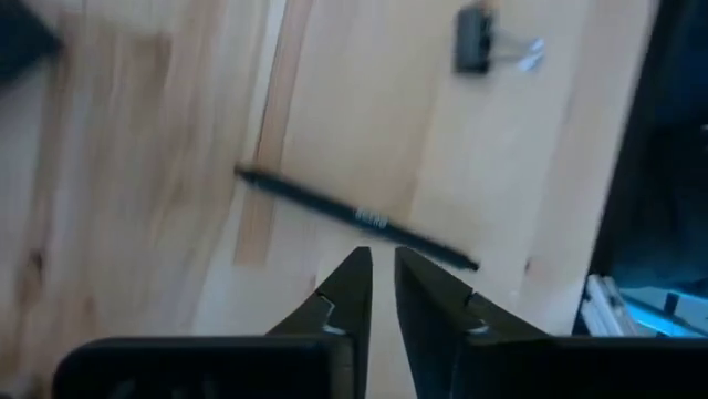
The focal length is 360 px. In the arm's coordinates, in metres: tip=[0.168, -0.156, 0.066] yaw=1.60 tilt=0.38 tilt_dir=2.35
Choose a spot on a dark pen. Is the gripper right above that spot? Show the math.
Dark pen: at (354, 216)
Going straight down, the gripper lands at: (330, 223)
Offset right in the picture ≈ 0.013 m
Offset up in the picture ≈ 0.004 m
Picture right, in the arm's axes = (cos(yaw), sin(yaw)) = (cos(1.60), sin(1.60)) = (-0.029, 1.000)
Picture up, in the arm's axes = (-sin(yaw), cos(yaw)) = (-1.000, -0.029)
Move = offset right × picture right + offset up × picture up = 0.013 × (-0.029, 1.000) + 0.004 × (-1.000, -0.029) = (-0.004, 0.013) m
Target = tip + move = (0.168, -0.156) + (-0.004, 0.013) = (0.164, -0.143) m
Length of the move = √((-0.004)² + 0.013²) = 0.014 m
Lined up (within 0.02 m)? 0.014 < 0.02, so yes
